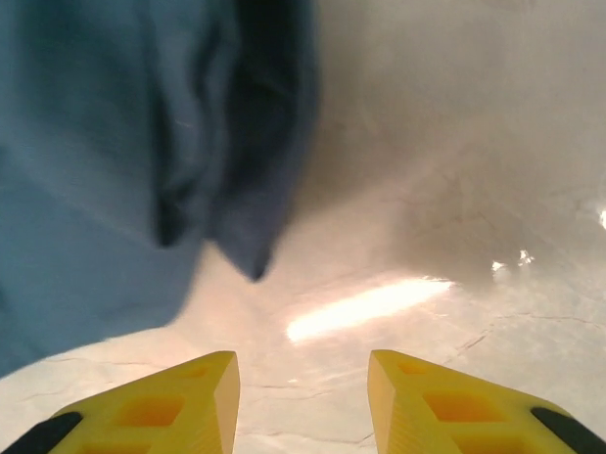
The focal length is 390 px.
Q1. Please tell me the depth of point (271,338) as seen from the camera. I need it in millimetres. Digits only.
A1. 140

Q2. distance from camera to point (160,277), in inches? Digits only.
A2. 5.8

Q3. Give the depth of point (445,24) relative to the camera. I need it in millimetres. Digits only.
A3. 88

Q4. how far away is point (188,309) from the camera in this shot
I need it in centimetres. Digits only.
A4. 14.8

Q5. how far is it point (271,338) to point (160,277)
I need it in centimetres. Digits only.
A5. 4.9

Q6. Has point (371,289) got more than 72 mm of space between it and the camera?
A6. Yes.

